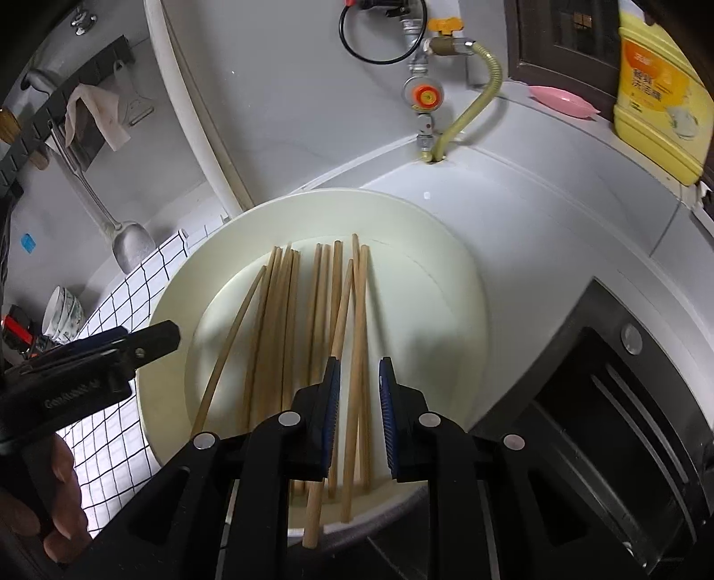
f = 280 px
The spot at x=307, y=382 sits 212 mm from the camera.
Along the camera's viewing axis, the spot at x=448, y=454 is 63 mm out.
The distance between the lens and the spot at x=331, y=138 is 319 mm.
The z-distance from the camera to the spot at x=345, y=273 is 265 mm.
The depth of the spot at x=358, y=333 is 224 mm.
